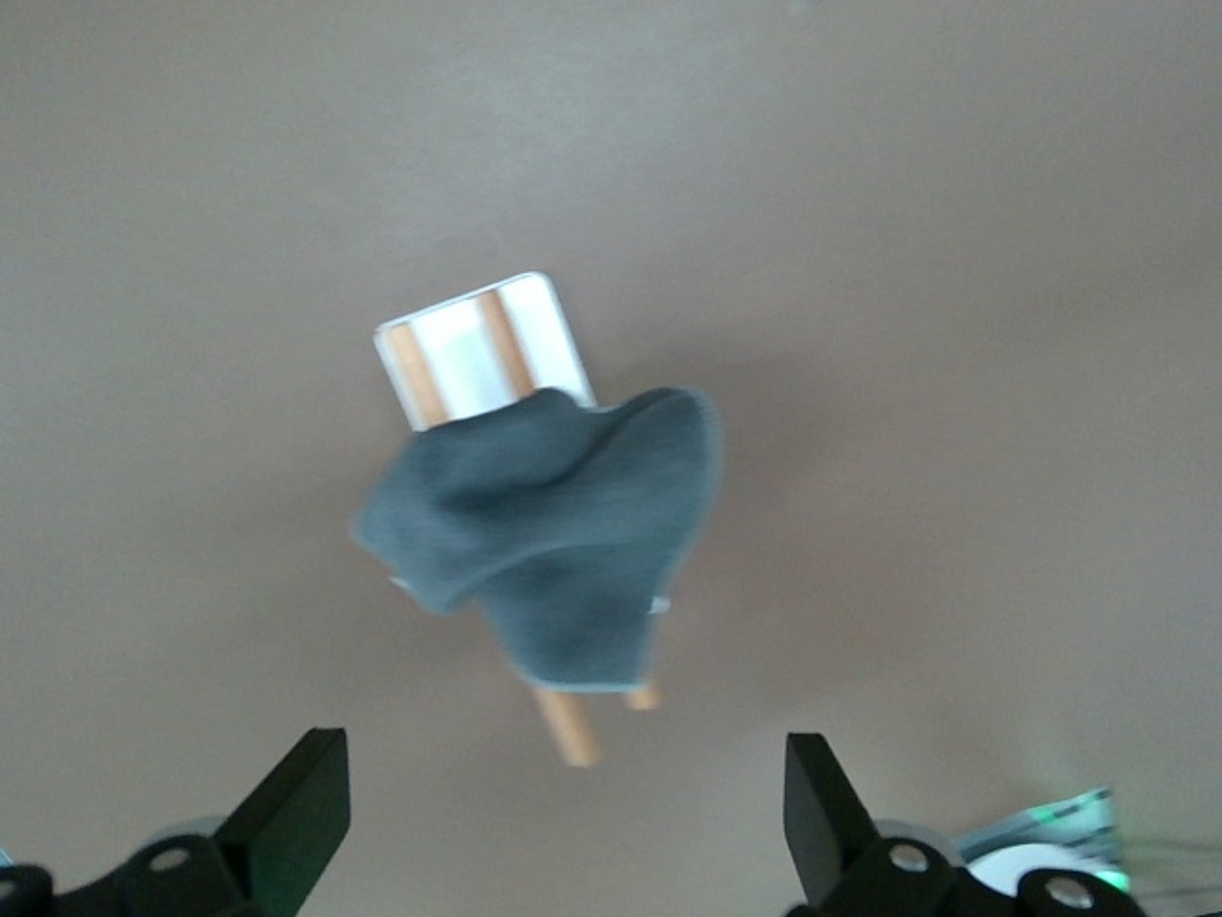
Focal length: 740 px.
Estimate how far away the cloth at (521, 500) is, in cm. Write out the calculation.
True size: about 15.3 cm
Edge pixels: (402, 454), (681, 563)
Size in the image = sqrt((681 - 402)^2 + (563 - 454)^2) = 300 px
Distance = focal length * true size / size in the image = 740 * 15.3 / 300 = 37.7 cm
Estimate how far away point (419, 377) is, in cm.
44.0
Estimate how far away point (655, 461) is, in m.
0.36
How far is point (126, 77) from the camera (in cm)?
38.5
